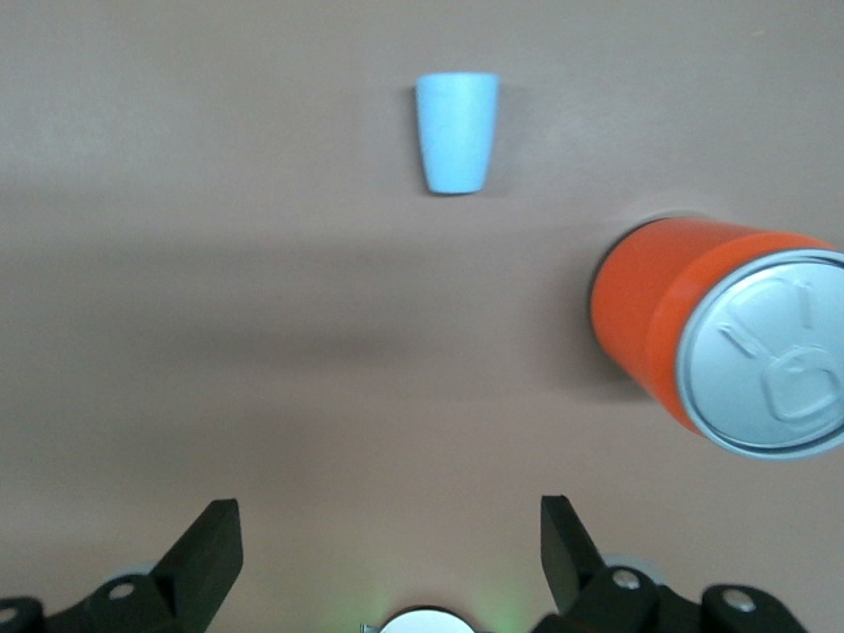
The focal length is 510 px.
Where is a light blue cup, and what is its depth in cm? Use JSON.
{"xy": [455, 102], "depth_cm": 45.5}
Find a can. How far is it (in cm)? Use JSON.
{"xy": [719, 315], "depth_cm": 36.3}
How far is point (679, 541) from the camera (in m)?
0.646
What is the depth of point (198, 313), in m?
0.586
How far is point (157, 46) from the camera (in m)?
0.511
